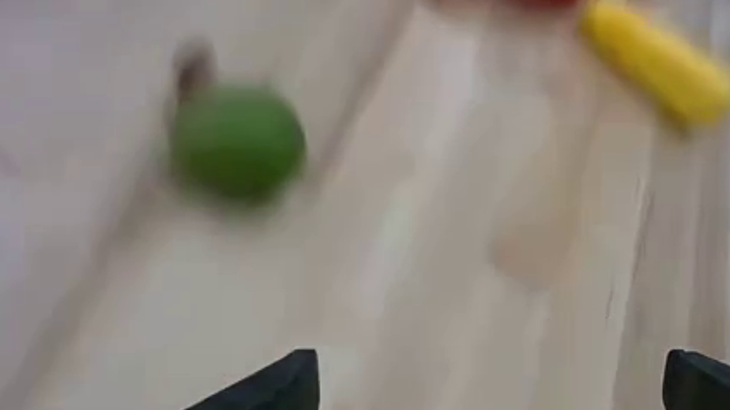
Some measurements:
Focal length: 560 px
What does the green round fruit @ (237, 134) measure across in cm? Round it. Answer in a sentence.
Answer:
Measured across, the green round fruit @ (237, 134) comes to 5 cm.
